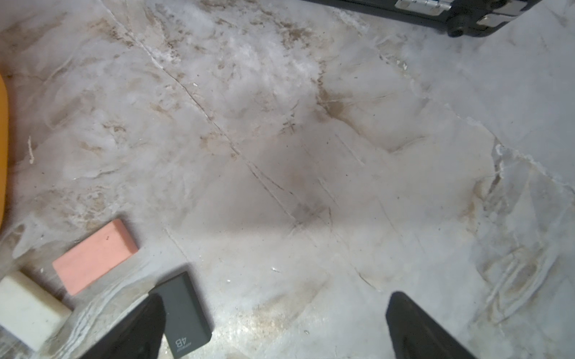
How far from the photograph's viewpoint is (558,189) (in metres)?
0.199

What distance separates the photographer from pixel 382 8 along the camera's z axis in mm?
172

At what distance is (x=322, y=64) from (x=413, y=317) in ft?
0.519

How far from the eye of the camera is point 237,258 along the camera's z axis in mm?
174

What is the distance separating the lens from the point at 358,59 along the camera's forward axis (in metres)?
0.185

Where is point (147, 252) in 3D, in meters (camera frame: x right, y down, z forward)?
(-0.097, 0.047, 0.167)

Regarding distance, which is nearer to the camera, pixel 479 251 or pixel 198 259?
pixel 198 259

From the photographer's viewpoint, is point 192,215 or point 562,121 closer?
point 192,215

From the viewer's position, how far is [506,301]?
0.193 m

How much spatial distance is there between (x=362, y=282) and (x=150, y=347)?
141mm

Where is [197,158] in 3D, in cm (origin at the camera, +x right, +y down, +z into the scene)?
(-6.4, -1.5, 17.2)

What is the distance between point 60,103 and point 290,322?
0.217m

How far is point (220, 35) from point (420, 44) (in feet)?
0.506

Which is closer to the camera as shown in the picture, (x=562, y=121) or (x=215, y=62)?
(x=215, y=62)

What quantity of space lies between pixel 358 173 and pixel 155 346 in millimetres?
150

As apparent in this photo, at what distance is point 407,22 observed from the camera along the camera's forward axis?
186 millimetres

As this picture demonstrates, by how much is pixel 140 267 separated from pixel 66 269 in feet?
0.141

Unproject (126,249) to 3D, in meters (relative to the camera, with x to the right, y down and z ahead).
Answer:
(-0.105, 0.042, 0.157)

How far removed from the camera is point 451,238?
0.190 metres

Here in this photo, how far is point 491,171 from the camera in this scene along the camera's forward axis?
194 millimetres

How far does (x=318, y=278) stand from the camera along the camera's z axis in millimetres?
179
